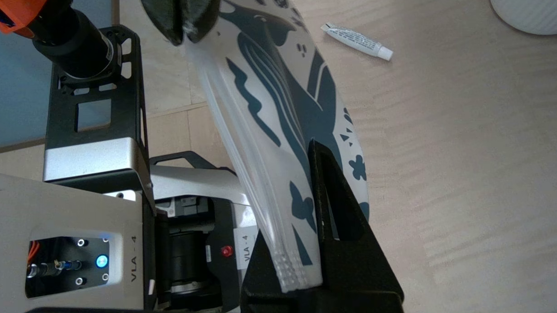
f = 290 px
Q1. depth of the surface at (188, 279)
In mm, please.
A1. Looking through the camera, the surface at (188, 279) is about 700 millimeters away.

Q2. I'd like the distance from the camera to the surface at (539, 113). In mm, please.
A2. The surface at (539, 113) lies at roughly 256 millimeters from the camera.

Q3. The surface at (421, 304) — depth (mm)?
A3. Relative to the camera, the surface at (421, 304) sits at a depth of 216 millimeters.

